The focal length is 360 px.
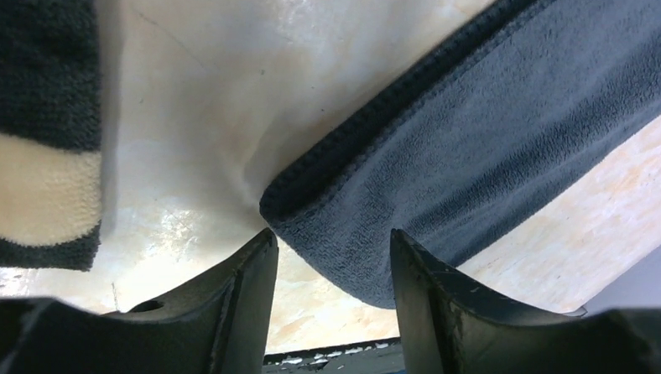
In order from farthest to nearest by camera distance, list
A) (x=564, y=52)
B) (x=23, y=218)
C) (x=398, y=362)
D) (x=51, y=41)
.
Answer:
1. (x=398, y=362)
2. (x=564, y=52)
3. (x=23, y=218)
4. (x=51, y=41)

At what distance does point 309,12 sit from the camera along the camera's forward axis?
0.100m

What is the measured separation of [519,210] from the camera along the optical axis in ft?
0.719

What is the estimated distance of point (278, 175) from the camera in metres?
0.134

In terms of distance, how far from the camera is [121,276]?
5.25 inches

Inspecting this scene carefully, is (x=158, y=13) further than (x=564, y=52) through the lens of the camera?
No

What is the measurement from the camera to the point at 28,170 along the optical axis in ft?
0.269

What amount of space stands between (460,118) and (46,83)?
5.17 inches

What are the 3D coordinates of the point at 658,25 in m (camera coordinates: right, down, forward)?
(0.144, -0.071, 0.157)

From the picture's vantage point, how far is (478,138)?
15.8 cm

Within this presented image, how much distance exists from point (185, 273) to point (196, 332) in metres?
0.099

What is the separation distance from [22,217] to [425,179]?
13.9 centimetres

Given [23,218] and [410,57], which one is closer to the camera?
[23,218]

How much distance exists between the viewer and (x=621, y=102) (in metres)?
0.174

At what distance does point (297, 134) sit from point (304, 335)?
153 millimetres

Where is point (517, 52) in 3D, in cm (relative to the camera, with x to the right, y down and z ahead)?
(7.0, -5.1, 13.5)

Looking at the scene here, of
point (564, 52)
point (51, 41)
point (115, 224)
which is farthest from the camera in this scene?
point (564, 52)

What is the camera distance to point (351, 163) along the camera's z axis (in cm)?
13.5

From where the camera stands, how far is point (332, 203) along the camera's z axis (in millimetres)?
140

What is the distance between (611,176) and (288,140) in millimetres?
278

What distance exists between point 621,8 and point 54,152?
0.198 meters

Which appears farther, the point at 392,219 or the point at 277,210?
the point at 392,219

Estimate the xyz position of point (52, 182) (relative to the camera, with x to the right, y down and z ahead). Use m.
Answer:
(-0.067, -0.001, 0.087)
